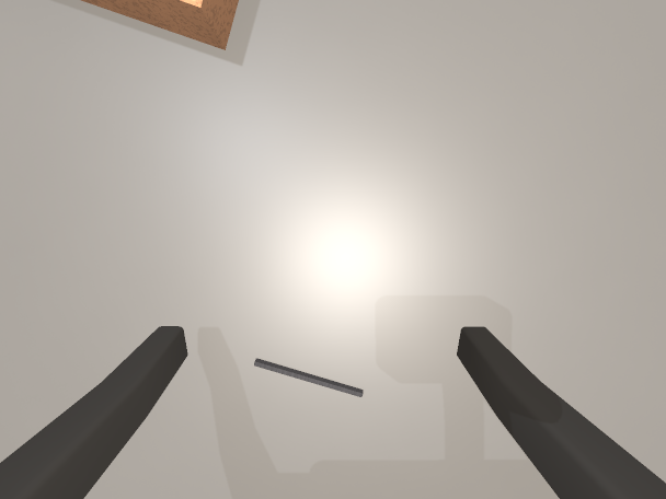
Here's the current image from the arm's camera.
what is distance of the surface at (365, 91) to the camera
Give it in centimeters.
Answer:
roughly 13.3 centimeters
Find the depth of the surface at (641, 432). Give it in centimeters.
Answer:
roughly 14.5 centimeters
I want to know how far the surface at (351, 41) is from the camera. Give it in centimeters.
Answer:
roughly 13.1 centimeters
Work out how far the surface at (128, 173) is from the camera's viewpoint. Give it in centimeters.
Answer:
roughly 13.3 centimeters
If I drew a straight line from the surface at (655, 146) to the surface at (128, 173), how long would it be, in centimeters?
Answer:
roughly 22.1 centimeters
